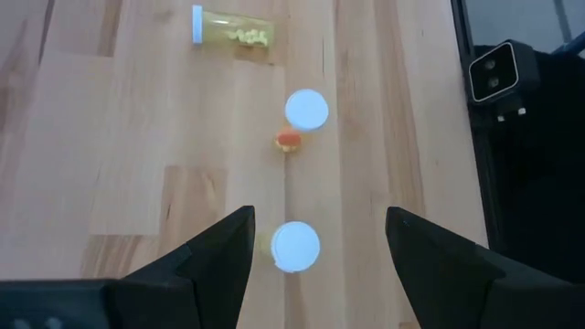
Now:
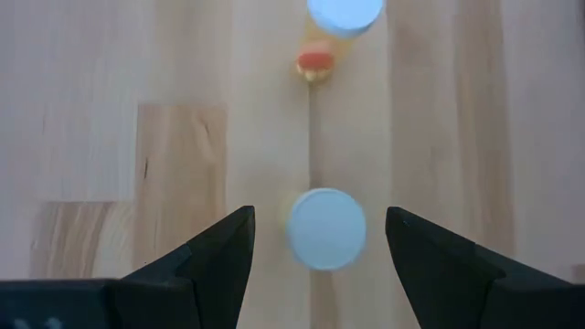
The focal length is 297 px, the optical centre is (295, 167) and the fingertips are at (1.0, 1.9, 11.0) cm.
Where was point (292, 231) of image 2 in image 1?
[272, 251]
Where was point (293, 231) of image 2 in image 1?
[274, 250]
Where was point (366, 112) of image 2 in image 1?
[324, 173]
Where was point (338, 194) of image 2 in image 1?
[305, 225]
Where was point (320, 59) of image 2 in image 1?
[292, 139]
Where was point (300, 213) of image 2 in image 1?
[279, 237]
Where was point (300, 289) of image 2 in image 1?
[276, 296]
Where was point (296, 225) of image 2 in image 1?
[278, 241]
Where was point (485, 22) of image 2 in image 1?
[403, 117]
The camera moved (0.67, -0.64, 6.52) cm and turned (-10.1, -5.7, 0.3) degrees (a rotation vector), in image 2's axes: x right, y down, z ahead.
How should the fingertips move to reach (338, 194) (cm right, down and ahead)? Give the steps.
Match in image 1: (305, 225)
Lens distortion: small
Without the rotation = (305, 225) rotated by (10.1, 5.7, -0.3) degrees = (335, 172)
Shift in y = 172 - 194 = -22 px
Pixels from centre = 172 - 167 = 5 px
Depth = (focal length * move down - pixels from centre * move ahead) / shift = (297 * (-0.64) - 5 * 6.52) / (-22) = (-190.08 - 32.6) / (-22) = -222.68 / (-22) = 10.1 cm
Right of the camera = (x - centre x) * depth / focal length = (338 - 295) * 10.1 / 297 = 1.5 cm
Down from the camera = (y - centre y) * depth / focal length = (194 - 167) * 10.1 / 297 = 0.9 cm
From the fingertips = (right, down, depth) - fingertips = (1.5, 0.9, 10.1) - (1.0, 1.9, 11.0) = (0.5, -1.0, -0.9) cm
Between the fingers? maybe
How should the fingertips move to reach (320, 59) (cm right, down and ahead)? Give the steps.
Match in image 1: (292, 139)
Lens distortion: small
Without the rotation = (292, 139) rotated by (10.1, 5.7, -0.3) degrees = (322, 84)
Shift in y = 84 - 59 = 25 px
Pixels from centre = 84 - 167 = -83 px
Depth = (focal length * move down - pixels from centre * move ahead) / shift = (297 * (-0.64) - (-83) * 6.52) / 25 = (-190.08 - (-541.16)) / 25 = 351.08 / 25 = 14.0 cm
Right of the camera = (x - centre x) * depth / focal length = (320 - 295) * 14.0 / 297 = 1.2 cm
Down from the camera = (y - centre y) * depth / focal length = (59 - 167) * 14.0 / 297 = -5.1 cm
From the fingertips = (right, down, depth) - fingertips = (1.2, -5.1, 14.0) - (1.0, 1.9, 11.0) = (0.2, -7.0, 3.0) cm
Between the fingers? no
